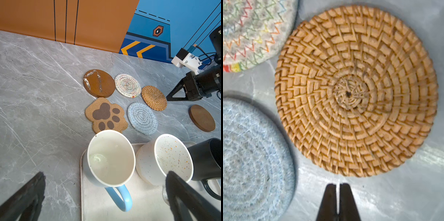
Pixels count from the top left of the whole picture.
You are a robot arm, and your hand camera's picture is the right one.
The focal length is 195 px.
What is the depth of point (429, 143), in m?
0.126
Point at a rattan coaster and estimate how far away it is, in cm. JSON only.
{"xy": [356, 91], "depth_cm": 12.8}
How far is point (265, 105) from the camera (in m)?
0.150
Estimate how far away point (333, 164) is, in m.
0.138
